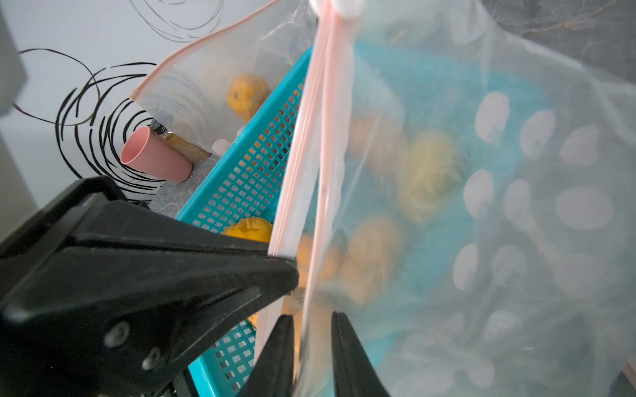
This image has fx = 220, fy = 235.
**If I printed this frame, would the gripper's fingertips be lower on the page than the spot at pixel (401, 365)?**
No.

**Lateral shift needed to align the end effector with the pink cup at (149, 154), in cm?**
Maybe 30.0 cm left.

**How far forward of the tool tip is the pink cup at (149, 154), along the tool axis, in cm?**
The pink cup at (149, 154) is 33.0 cm ahead.

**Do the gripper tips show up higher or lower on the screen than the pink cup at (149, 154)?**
In the 2D image, the gripper tips appear lower than the pink cup at (149, 154).

